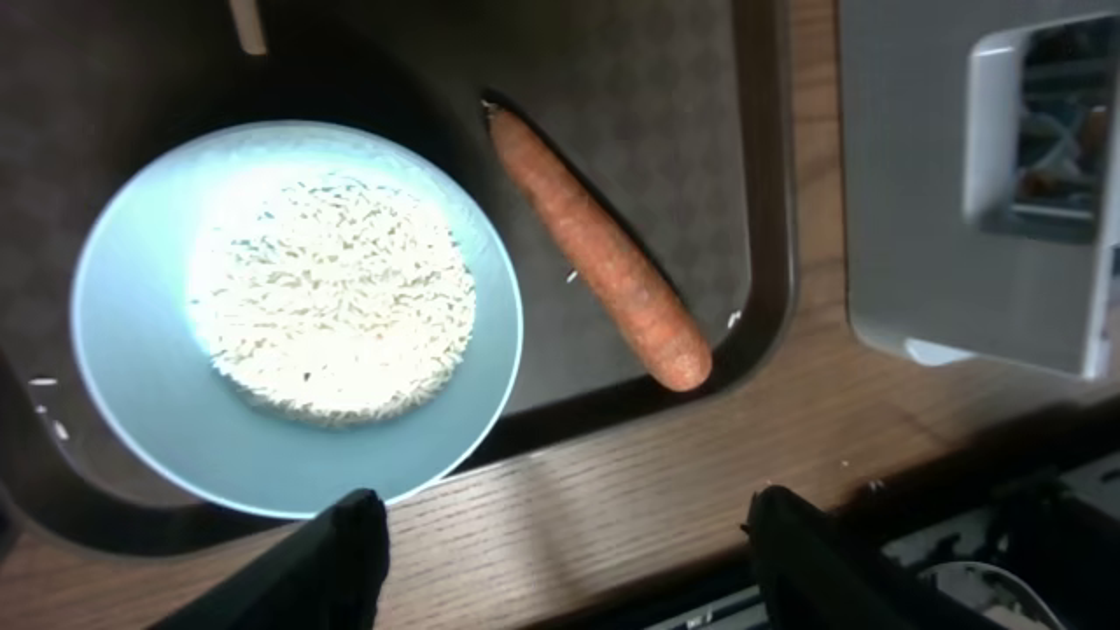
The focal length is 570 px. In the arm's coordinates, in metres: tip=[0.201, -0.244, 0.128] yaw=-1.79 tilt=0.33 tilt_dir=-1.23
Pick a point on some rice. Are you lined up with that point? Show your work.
Rice: pixel (333, 289)
Going straight down, the gripper lands at: (469, 321)
Gap right in the picture ≈ -0.045 m
Gap up in the picture ≈ 0.014 m
Picture right, in the arm's axes = (cos(yaw), sin(yaw)) = (cos(-1.79), sin(-1.79)) = (-0.217, -0.976)
Picture up, in the arm's axes = (-sin(yaw), cos(yaw)) = (0.976, -0.217)
Move = gap right × picture right + gap up × picture up = -0.045 × (-0.217, -0.976) + 0.014 × (0.976, -0.217) = (0.023, 0.041) m
Goal = tip + move = (0.201, -0.244) + (0.023, 0.041) = (0.224, -0.203) m
Length of the move = √(0.023² + 0.041²) = 0.047 m
Lined up (within 0.02 m)? 0.047 ≥ 0.02, so no
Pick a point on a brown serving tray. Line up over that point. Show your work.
Brown serving tray: pixel (643, 79)
Going straight down, the gripper lands at: (469, 321)
Gap right in the picture ≈ 0.069 m
Gap up in the picture ≈ 0.085 m
Picture right, in the arm's axes = (cos(yaw), sin(yaw)) = (cos(-1.79), sin(-1.79)) = (-0.217, -0.976)
Picture up, in the arm's axes = (-sin(yaw), cos(yaw)) = (0.976, -0.217)
Move = gap right × picture right + gap up × picture up = 0.069 × (-0.217, -0.976) + 0.085 × (0.976, -0.217) = (0.068, -0.086) m
Goal = tip + move = (0.201, -0.244) + (0.068, -0.086) = (0.269, -0.330) m
Length of the move = √(0.068² + (-0.086)²) = 0.110 m
Lined up before moving (within 0.02 m)? 0.110 ≥ 0.02, so no
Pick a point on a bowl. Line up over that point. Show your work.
Bowl: pixel (266, 464)
Going straight down, the gripper lands at: (469, 321)
Gap right in the picture ≈ -0.069 m
Gap up in the picture ≈ -0.040 m
Picture right, in the arm's axes = (cos(yaw), sin(yaw)) = (cos(-1.79), sin(-1.79)) = (-0.217, -0.976)
Picture up, in the arm's axes = (-sin(yaw), cos(yaw)) = (0.976, -0.217)
Move = gap right × picture right + gap up × picture up = -0.069 × (-0.217, -0.976) + (-0.040) × (0.976, -0.217) = (-0.024, 0.076) m
Goal = tip + move = (0.201, -0.244) + (-0.024, 0.076) = (0.177, -0.168) m
Length of the move = √((-0.024)² + 0.076²) = 0.080 m
Lined up before moving (within 0.02 m)? 0.080 ≥ 0.02, so no
